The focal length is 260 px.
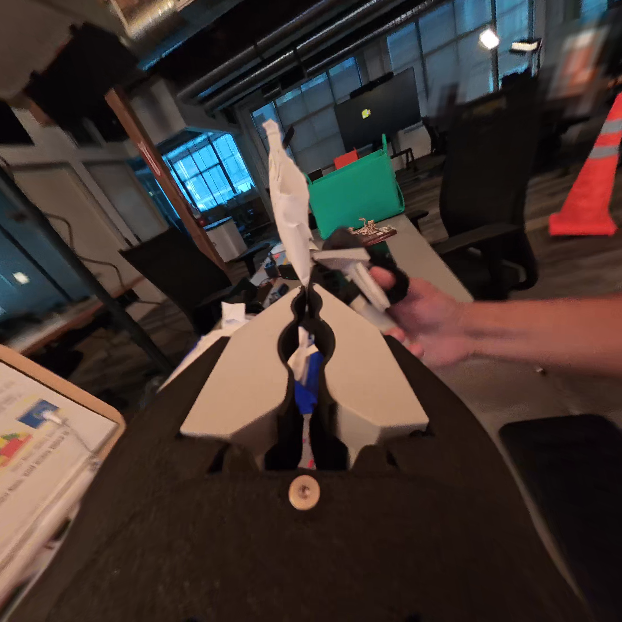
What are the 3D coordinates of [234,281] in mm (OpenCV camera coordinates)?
(-1203, -468, 4079)

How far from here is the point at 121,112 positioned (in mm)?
3398

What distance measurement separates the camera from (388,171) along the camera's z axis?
109.5 cm

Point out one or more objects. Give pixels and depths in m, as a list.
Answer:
- grey tabletop (424, 259): 0.739 m
- blue bin (307, 392): 0.400 m

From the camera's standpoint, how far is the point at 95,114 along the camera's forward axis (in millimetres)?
4268

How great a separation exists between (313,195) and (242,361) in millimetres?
1247

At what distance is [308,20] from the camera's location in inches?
153.94

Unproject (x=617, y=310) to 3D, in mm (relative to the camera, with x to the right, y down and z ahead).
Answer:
(293, -1, 249)

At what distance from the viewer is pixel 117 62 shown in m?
0.464

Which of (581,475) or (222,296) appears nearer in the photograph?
(581,475)

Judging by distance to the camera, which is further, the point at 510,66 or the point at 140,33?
the point at 510,66

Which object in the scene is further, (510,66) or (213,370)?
(510,66)

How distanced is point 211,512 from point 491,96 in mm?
1241

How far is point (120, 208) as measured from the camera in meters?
4.536

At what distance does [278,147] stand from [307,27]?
5.819 meters

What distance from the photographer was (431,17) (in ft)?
15.904

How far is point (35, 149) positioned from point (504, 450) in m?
5.513

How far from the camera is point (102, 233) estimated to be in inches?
162.33
